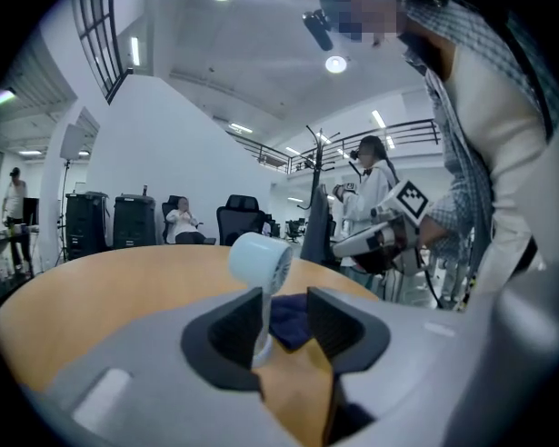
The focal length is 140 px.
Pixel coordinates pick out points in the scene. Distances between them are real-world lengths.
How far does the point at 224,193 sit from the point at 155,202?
1002 mm

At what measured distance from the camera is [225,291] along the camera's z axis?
314mm

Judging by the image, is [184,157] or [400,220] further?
[184,157]

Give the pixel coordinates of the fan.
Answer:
[259,260]

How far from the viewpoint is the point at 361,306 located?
6.8cm

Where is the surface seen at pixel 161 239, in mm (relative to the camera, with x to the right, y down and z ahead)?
(-1594, 214, 1507)

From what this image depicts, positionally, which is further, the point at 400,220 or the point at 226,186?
the point at 226,186

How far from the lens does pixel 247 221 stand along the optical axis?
1.221 m

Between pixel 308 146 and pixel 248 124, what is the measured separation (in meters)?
2.034

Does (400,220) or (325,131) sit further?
(325,131)

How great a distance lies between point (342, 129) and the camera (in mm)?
3173

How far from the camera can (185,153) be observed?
1603 millimetres

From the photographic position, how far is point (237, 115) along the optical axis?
327.5 cm

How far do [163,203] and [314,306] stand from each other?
7.044ft

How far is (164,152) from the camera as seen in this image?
1.409 meters

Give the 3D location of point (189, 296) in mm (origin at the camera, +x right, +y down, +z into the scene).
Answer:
(-205, 168, 258)

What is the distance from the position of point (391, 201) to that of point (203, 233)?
2.184 metres

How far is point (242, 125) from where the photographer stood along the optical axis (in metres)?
3.655
